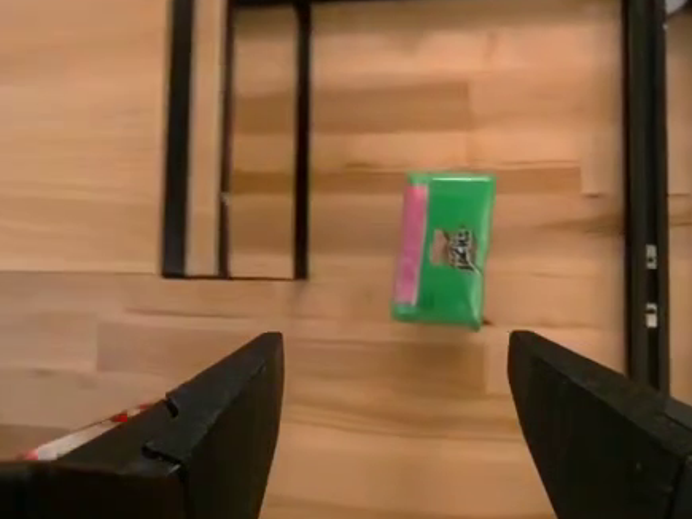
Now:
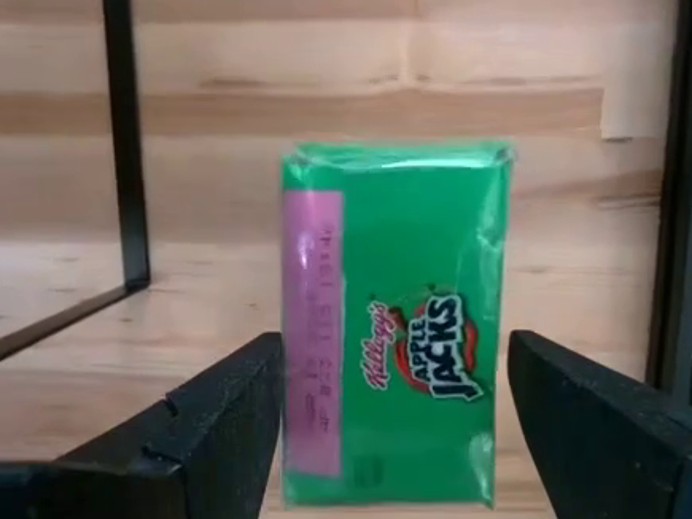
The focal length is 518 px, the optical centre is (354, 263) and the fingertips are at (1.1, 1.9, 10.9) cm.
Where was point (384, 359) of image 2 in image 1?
[438, 253]
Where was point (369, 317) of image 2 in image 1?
[435, 235]
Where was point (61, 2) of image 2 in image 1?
[273, 124]
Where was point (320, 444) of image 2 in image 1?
[409, 287]
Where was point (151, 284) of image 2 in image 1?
[309, 279]
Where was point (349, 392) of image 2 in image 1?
[424, 266]
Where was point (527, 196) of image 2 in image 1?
[539, 229]
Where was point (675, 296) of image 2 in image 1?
[634, 288]
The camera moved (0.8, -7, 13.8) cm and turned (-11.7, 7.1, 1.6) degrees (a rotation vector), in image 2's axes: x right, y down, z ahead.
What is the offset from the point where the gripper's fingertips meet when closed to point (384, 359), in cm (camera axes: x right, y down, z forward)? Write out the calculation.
In image 1: (438, 253)
Lens distortion: small
Corrected for the turn = (438, 253) rotated by (11.7, -7.1, -1.6) degrees = (372, 144)
Disparity in y = 144 - 359 = -215 px
Pixels from centre = 144 - 263 = -119 px
Depth = (focal length * move down - pixels from centre * move ahead) / disparity = (518 * (-7) - (-119) * 13.8) / (-215) = (-3626 - (-1642.2)) / (-215) = -1983.8 / (-215) = 9.2 cm
Right of the camera = (x - centre x) * depth / focal length = (384 - 354) * 9.2 / 518 = 0.5 cm
Down from the camera = (y - centre y) * depth / focal length = (359 - 263) * 9.2 / 518 = 1.7 cm
From the fingertips = (right, down, depth) - fingertips = (0.5, 1.7, 9.2) - (1.1, 1.9, 10.9) = (-0.6, -0.2, -1.7) cm
Would closing now pinch that exact spot? yes
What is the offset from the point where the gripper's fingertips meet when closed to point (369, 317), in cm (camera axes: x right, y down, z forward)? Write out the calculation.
In image 1: (435, 235)
Lens distortion: small
Corrected for the turn = (435, 235) rotated by (11.7, -7.1, -1.6) degrees = (369, 126)
Disparity in y = 126 - 317 = -191 px
Pixels from centre = 126 - 263 = -137 px
Depth = (focal length * move down - pixels from centre * move ahead) / disparity = (518 * (-7) - (-137) * 13.8) / (-191) = (-3626 - (-1890.6)) / (-191) = -1735.4 / (-191) = 9.1 cm
Right of the camera = (x - centre x) * depth / focal length = (369 - 354) * 9.1 / 518 = 0.3 cm
Down from the camera = (y - centre y) * depth / focal length = (317 - 263) * 9.1 / 518 = 0.9 cm
From the fingertips = (right, down, depth) - fingertips = (0.3, 0.9, 9.1) - (1.1, 1.9, 10.9) = (-0.8, -1.0, -1.8) cm
Would closing now pinch that exact spot? maybe
